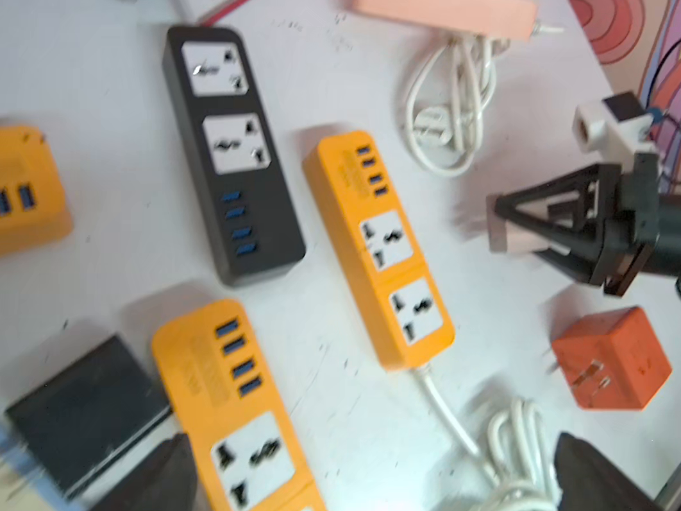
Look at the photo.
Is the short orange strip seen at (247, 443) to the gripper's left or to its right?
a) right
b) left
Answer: b
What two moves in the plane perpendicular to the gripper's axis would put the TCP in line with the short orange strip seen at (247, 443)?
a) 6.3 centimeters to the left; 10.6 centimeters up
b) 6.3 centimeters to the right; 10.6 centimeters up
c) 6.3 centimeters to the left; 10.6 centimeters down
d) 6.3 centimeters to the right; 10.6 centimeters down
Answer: c
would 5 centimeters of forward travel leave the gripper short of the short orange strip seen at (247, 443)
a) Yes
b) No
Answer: a
